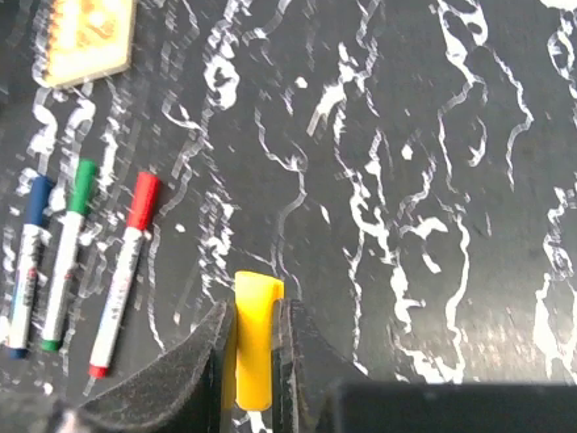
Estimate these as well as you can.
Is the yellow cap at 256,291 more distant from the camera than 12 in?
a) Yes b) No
b
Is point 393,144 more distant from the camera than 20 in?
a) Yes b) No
b
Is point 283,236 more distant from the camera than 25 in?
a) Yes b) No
b
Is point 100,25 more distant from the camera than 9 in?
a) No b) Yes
b
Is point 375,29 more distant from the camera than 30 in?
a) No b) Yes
a
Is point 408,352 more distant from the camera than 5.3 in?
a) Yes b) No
a
